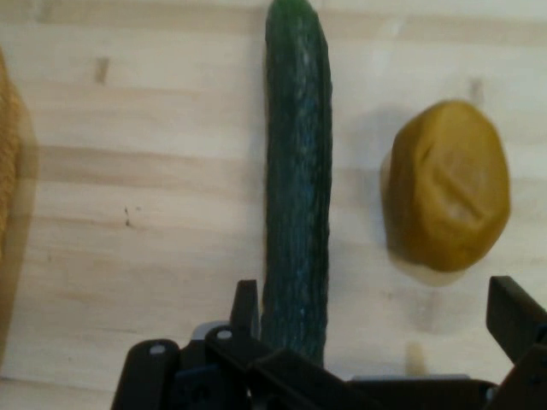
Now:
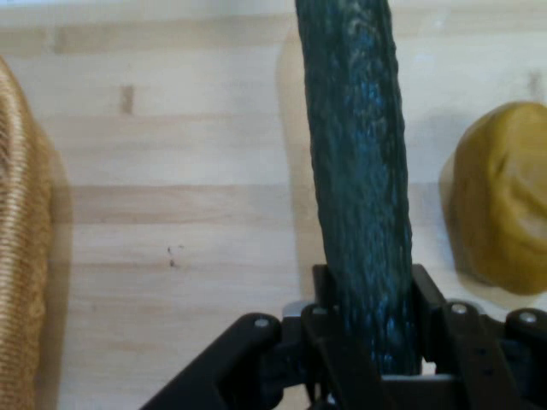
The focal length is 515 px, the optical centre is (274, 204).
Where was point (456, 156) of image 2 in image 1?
[394, 146]
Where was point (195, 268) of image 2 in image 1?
[149, 230]
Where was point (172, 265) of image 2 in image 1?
[127, 225]
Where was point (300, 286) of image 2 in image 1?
[244, 253]
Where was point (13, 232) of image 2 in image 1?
out of view
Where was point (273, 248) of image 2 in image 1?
[223, 217]
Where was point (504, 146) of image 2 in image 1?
[432, 136]
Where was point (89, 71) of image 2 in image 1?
[68, 40]
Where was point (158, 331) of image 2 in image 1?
[108, 284]
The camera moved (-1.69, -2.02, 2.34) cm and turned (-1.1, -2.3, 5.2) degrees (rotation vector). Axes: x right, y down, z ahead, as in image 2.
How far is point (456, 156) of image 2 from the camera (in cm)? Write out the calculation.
In image 1: (394, 146)
Lens distortion: small
With the camera's turn undone = (394, 146) rotated by (1.1, 2.3, -5.2) degrees = (410, 124)
Parallax in x = 410 - 456 = -46 px
Pixels from centre = 410 - 274 = 136 px
Depth = (focal length * move right - pixels from centre * move ahead) / parallax = (515 * (-1.69) - 136 * 2.34) / (-46) = (-870.35 - 318.24) / (-46) = -1188.59 / (-46) = 25.8 cm
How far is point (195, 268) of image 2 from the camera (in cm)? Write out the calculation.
In image 1: (149, 230)
Lens distortion: small
With the camera's turn undone = (149, 230) rotated by (1.1, 2.3, -5.2) degrees = (173, 230)
Parallax in y = 230 - 268 = -38 px
Pixels from centre = 230 - 204 = 26 px
Depth = (focal length * move down - pixels from centre * move ahead) / parallax = (515 * (-2.02) - 26 * 2.34) / (-38) = (-1040.3 - 60.84) / (-38) = -1101.14 / (-38) = 29.0 cm
